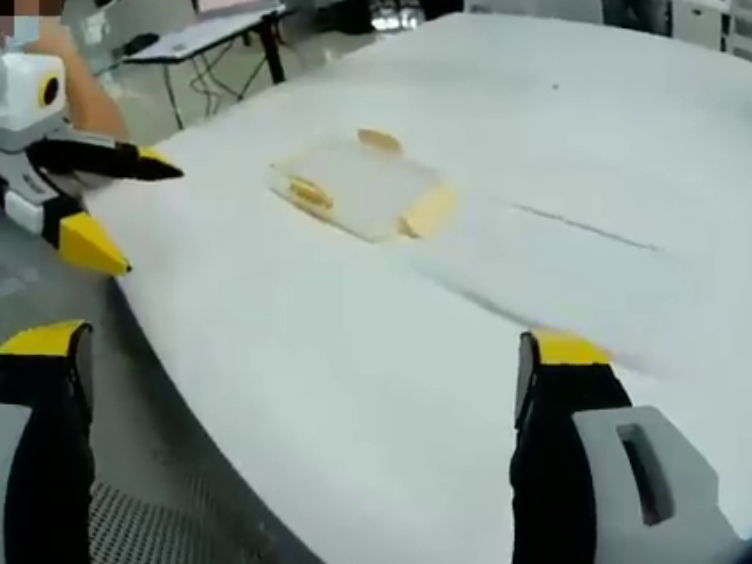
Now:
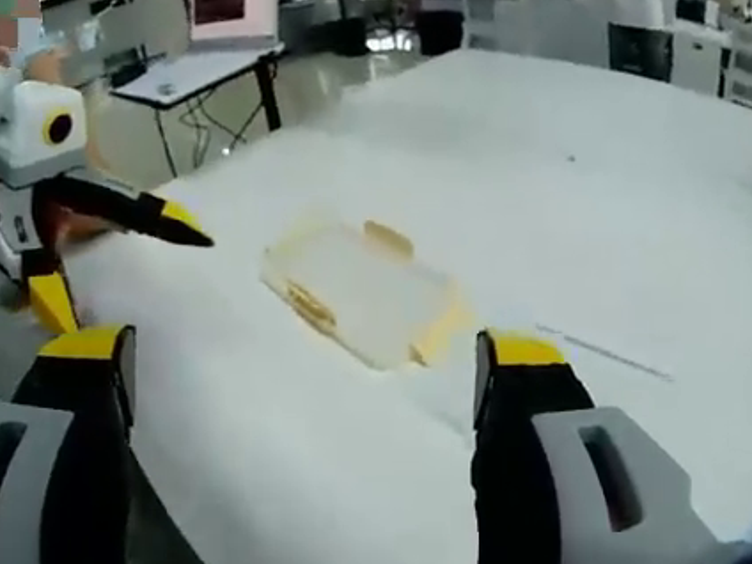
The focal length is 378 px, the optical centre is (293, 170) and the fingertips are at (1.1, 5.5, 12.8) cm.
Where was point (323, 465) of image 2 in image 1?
[321, 324]
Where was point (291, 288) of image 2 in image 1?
[293, 182]
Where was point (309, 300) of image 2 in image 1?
[309, 187]
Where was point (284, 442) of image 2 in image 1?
[284, 309]
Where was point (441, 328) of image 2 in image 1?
[431, 209]
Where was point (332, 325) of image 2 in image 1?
[328, 209]
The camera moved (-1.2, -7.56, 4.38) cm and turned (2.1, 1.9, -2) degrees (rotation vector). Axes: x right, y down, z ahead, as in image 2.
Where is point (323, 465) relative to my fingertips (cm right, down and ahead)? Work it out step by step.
Match in image 1: (321, 324)
Lens distortion: too large to triangulate
Estimated depth ≈ 18.4 cm
Right of the camera ≈ 1.9 cm
Down from the camera ≈ 18.7 cm
From the fingertips = (right, down, depth) - fingertips = (1.9, 18.7, 18.4) - (1.1, 5.5, 12.8) = (0.8, 13.2, 5.6) cm
Between the fingers? no
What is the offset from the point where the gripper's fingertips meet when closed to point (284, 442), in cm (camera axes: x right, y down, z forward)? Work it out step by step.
Match in image 1: (284, 309)
Lens distortion: too large to triangulate
Estimated depth ≈ 20.4 cm
Right of the camera ≈ -0.6 cm
Down from the camera ≈ 18.2 cm
From the fingertips = (right, down, depth) - fingertips = (-0.6, 18.2, 20.4) - (1.1, 5.5, 12.8) = (-1.7, 12.7, 7.6) cm
Between the fingers? no
